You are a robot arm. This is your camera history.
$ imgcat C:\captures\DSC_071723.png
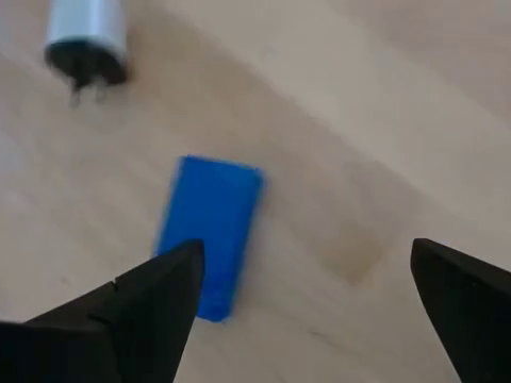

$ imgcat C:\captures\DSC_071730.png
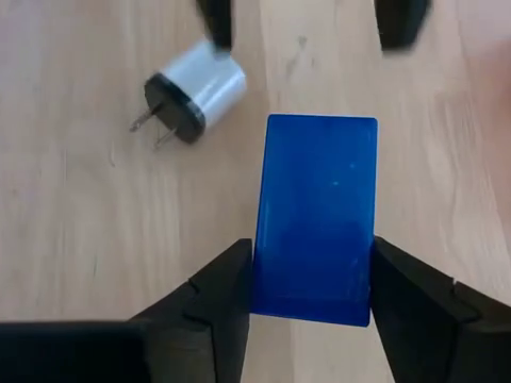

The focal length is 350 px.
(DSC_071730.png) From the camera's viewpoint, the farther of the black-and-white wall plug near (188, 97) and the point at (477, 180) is the point at (477, 180).
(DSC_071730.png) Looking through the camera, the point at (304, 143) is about 10.3 cm away.
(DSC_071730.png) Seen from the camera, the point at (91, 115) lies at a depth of 15.8 cm.
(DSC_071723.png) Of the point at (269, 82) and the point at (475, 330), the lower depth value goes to the point at (475, 330).
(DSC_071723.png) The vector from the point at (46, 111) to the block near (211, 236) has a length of 12.8 cm.
